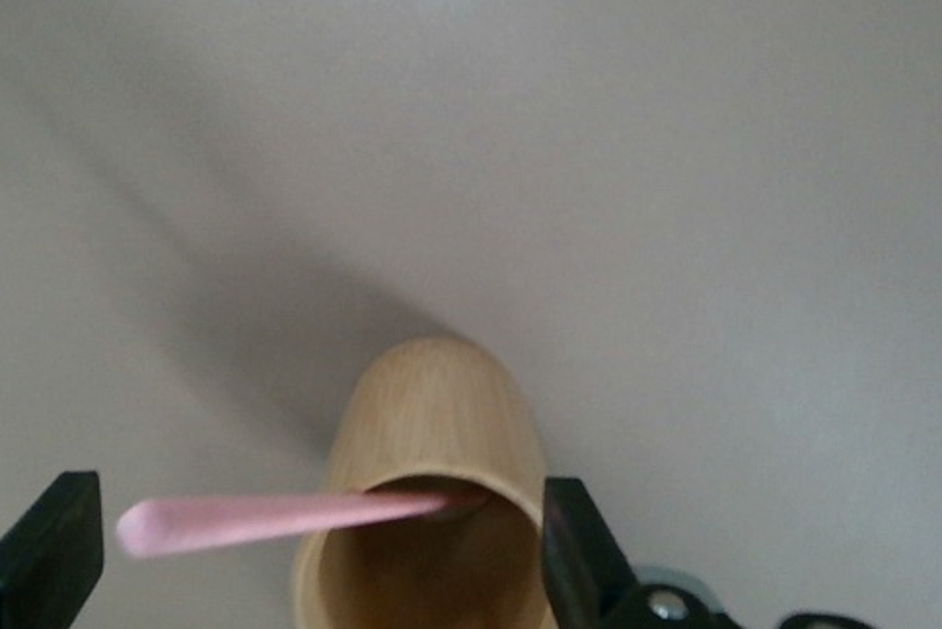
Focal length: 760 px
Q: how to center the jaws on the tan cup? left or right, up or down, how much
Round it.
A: Translate 1 in right and 3 in down.
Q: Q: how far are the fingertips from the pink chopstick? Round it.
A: Close to 2 in.
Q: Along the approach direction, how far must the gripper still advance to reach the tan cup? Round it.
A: Still 3 in.
